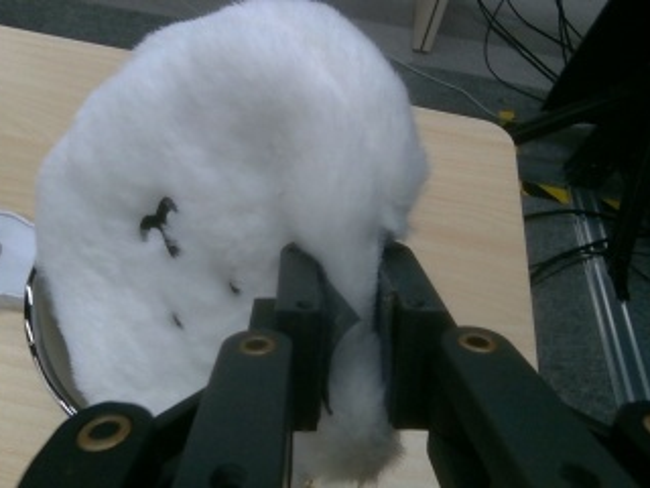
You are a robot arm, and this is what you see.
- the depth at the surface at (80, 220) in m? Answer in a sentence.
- The depth is 0.131 m.
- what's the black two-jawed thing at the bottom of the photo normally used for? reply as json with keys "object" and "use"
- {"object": "gripper", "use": "grabbing and holding things"}
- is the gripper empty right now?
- no, it's pinching something fluffy
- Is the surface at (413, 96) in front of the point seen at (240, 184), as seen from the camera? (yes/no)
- no
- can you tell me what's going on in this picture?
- a black gripper is pinching part of a fluffy white plush-looking thing with a few dark marks on it, over a light wooden table with cables on the floor behind.
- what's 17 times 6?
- 17 times 6 is 102.
